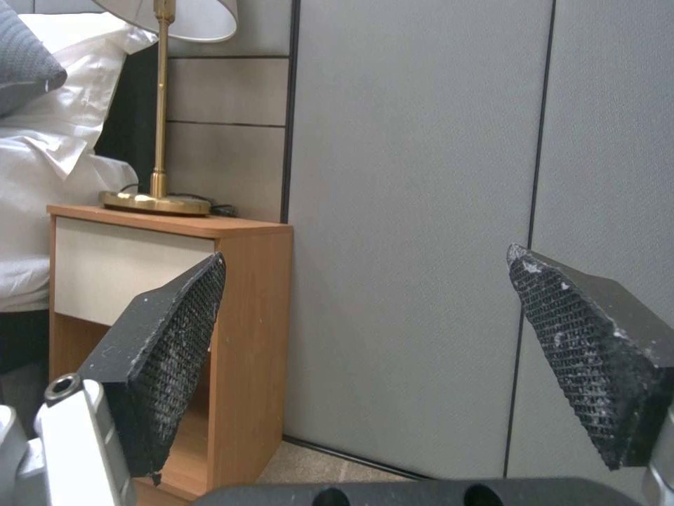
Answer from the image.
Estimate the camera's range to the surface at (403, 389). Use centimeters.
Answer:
82.9 cm
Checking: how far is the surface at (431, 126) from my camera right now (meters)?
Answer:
0.794 m
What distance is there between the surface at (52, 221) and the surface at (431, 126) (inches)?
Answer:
31.9 in
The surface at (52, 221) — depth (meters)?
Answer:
0.670 m
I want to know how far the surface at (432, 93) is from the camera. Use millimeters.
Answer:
777 mm
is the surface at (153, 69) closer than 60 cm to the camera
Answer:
Nope
